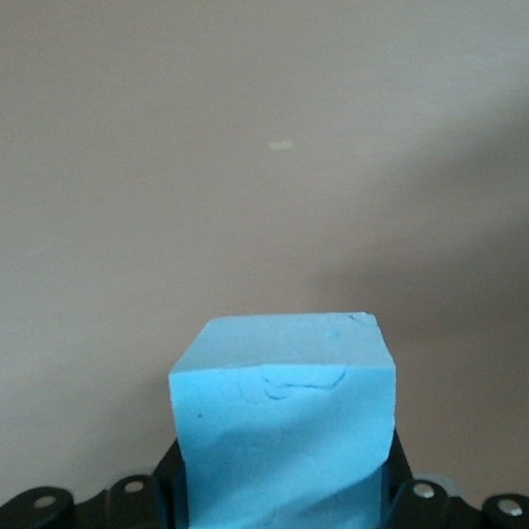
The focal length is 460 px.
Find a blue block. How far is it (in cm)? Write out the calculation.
Pixel: (282, 397)
Opposite edges: (178, 440), (392, 434)
Size in pixels = √((392 − 178)² + (440 − 434)²) = 214 px
True size ≈ 5.7 cm
Distance from the camera = focal length × true size / size in pixels = 460 × 5.7 / 214 = 12.3 cm
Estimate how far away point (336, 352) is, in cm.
12.9
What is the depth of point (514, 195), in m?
0.282
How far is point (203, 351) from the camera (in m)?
0.132
